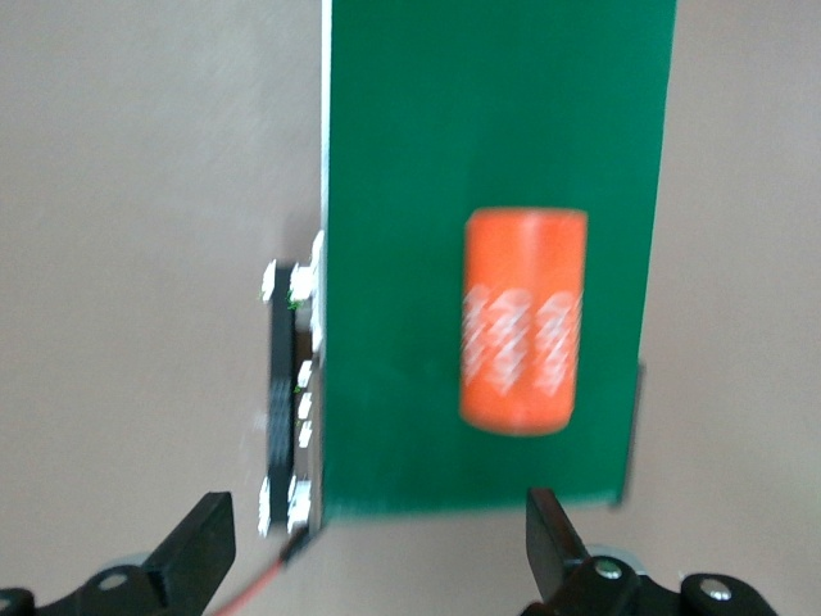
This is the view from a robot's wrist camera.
The fingertips would come level with the orange cylinder at <522, 250> after a forward move of 32 mm.
Horizontally, the orange cylinder at <522, 250> is offset from the gripper to the right.
To bring the jaws onto the orange cylinder at <522, 250> vertically in the wrist view, the gripper should travel 84 mm up.
